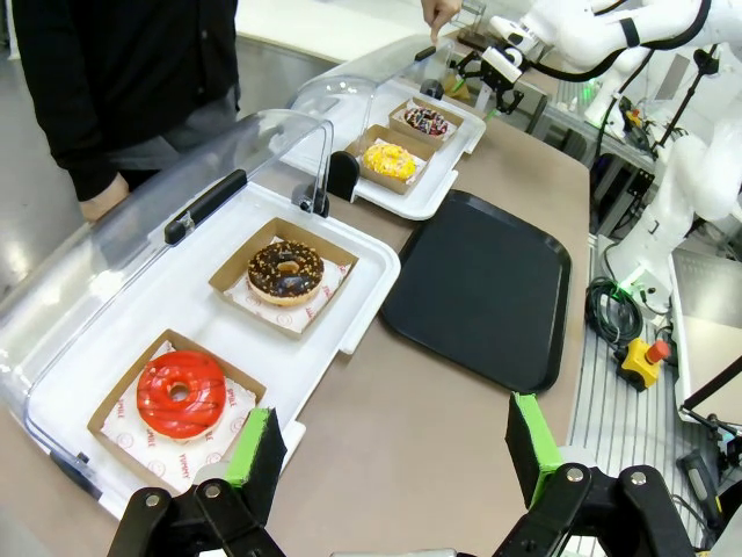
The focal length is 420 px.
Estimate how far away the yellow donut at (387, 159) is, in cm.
72.7
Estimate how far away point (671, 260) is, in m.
0.878
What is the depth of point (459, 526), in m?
0.379
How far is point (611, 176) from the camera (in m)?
1.963
